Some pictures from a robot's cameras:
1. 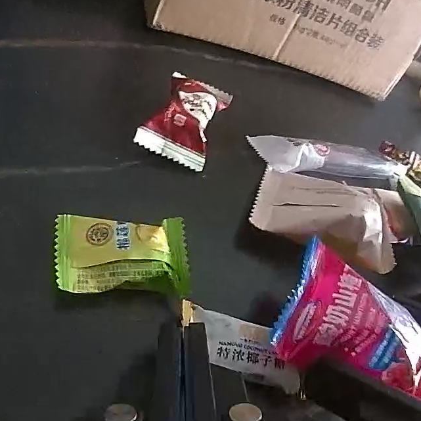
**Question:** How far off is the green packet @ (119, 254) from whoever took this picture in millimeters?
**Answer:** 136

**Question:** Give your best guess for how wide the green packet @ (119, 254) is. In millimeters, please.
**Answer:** 24

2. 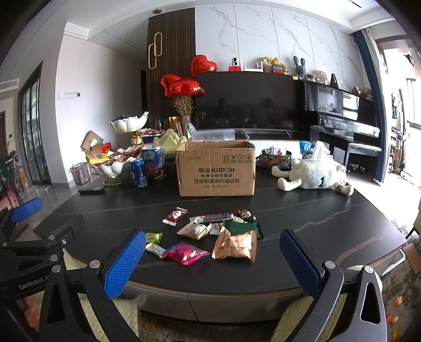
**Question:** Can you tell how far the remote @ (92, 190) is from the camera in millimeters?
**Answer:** 562

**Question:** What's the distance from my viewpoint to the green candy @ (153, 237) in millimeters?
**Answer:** 330

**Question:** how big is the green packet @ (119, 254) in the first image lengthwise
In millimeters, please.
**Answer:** 47

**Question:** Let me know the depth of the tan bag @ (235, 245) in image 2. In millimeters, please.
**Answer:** 283

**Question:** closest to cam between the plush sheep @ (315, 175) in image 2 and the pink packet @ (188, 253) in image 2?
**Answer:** pink packet

